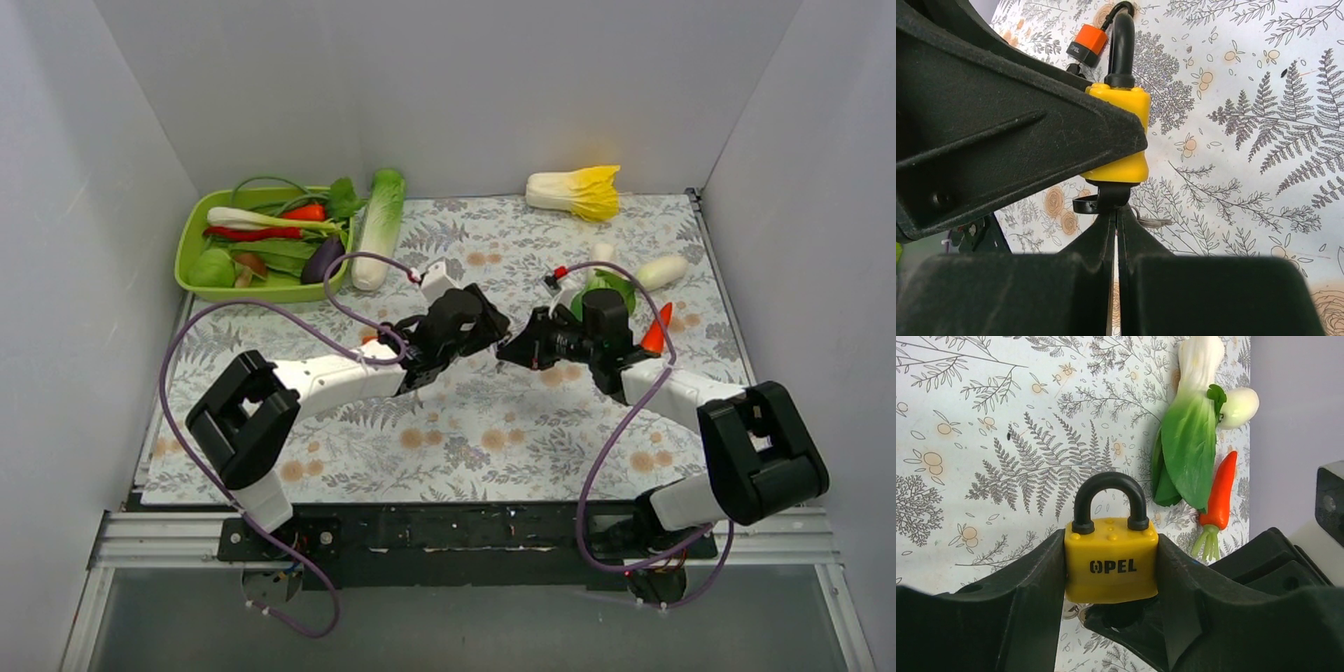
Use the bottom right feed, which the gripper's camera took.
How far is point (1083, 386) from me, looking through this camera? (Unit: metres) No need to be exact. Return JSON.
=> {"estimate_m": 0.28}
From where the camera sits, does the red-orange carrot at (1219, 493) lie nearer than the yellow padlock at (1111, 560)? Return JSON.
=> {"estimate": false}
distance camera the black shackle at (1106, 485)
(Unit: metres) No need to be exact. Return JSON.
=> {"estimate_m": 0.12}
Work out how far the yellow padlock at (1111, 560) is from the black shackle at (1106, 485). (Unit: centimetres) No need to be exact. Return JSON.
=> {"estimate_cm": 3}
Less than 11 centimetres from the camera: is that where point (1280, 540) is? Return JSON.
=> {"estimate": false}
